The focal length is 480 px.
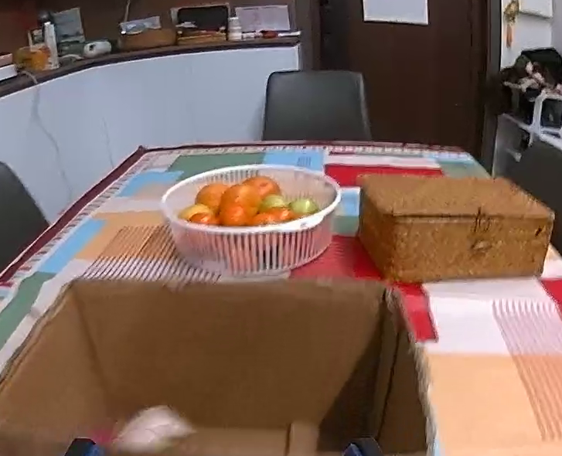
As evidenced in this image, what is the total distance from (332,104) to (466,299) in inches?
51.38

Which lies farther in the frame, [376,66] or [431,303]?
[376,66]

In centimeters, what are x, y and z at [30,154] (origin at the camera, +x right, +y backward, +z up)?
(-84.5, -147.5, 28.4)

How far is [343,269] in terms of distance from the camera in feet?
2.079

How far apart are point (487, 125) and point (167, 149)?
67.86 inches

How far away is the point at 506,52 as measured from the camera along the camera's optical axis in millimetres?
2076

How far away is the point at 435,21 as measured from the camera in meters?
2.232

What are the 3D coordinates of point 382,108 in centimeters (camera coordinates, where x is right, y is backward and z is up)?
(54.2, -246.0, 64.6)

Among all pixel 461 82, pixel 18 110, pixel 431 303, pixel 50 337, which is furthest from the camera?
pixel 461 82

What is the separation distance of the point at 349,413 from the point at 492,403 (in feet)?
0.509

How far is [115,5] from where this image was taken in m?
2.109

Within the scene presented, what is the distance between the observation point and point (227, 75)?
1.969 m

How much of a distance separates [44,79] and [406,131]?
70.49 inches

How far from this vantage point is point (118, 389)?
1.187 ft

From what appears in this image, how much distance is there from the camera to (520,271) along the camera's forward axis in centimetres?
60.5

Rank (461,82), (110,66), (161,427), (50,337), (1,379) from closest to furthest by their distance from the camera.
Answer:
(1,379), (50,337), (161,427), (110,66), (461,82)

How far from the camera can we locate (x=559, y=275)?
614mm

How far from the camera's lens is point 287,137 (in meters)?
1.747

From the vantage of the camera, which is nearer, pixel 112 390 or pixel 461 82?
pixel 112 390

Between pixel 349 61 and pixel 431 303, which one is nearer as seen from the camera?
pixel 431 303

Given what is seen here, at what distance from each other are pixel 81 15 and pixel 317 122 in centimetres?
139.2

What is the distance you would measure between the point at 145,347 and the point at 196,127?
1.827 m

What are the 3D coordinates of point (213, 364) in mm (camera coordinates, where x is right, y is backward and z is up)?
(-50, -343, -101)
